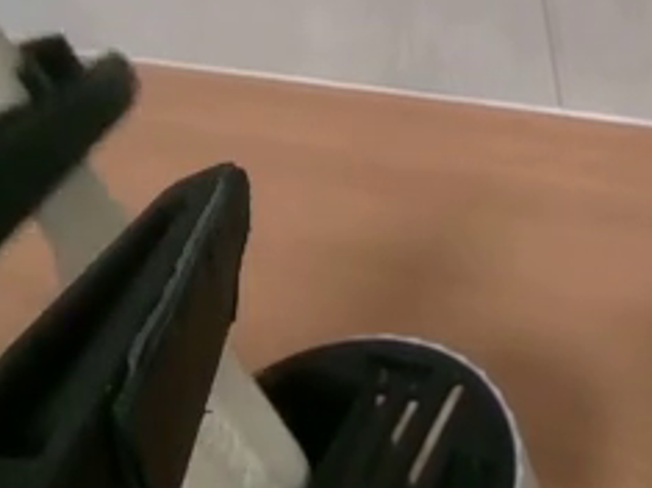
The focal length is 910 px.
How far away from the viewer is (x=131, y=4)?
107.9 cm

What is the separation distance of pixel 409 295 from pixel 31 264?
0.37 metres

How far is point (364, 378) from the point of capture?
379mm

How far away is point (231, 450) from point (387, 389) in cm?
7.0

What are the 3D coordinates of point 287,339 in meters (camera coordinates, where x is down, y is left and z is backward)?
(0.071, 0.025, -0.699)

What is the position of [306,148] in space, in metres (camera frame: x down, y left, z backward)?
(-0.093, 0.015, -0.894)

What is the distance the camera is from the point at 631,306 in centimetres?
60.4

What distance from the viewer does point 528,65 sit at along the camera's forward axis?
0.78 m

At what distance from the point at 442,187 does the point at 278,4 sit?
0.927ft

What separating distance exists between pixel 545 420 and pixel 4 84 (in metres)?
0.40

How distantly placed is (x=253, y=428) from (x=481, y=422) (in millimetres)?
86

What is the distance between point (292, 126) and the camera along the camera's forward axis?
3.059ft

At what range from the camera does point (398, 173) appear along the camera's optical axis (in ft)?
2.67

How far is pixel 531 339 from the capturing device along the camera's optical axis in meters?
0.62

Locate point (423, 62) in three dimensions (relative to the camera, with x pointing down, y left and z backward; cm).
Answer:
(-17.4, -9.4, -86.0)

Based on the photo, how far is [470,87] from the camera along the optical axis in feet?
2.77

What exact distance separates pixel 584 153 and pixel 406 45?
0.21 meters

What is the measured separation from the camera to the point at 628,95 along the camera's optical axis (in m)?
0.73
